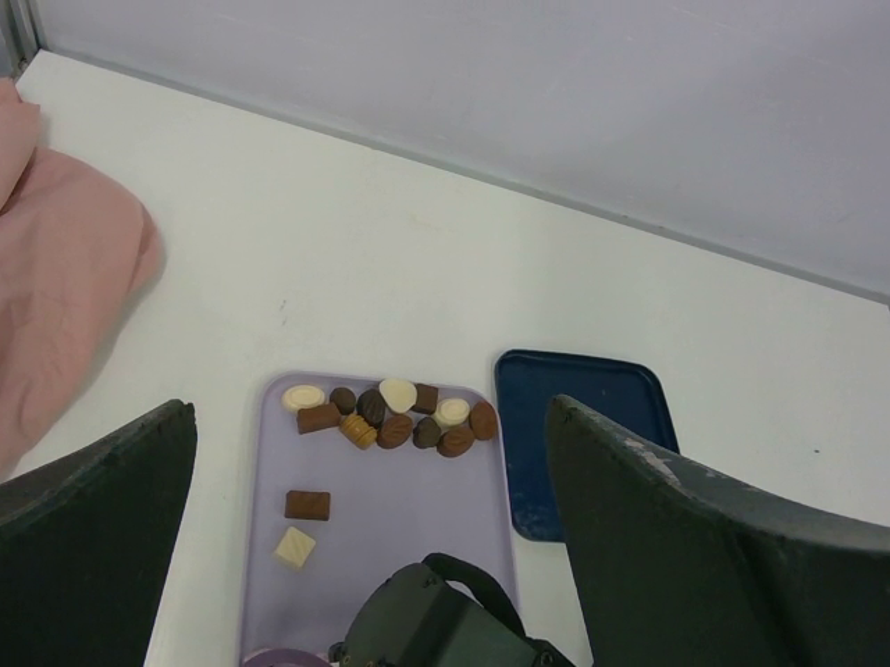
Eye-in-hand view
A stop to keep the brown bar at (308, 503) from being shoved away by the gripper should go on which side of the brown bar, right or left, in the camera's view?
left
Suppose you trimmed away the right half of the picture. Would most of the brown bar remain?
yes
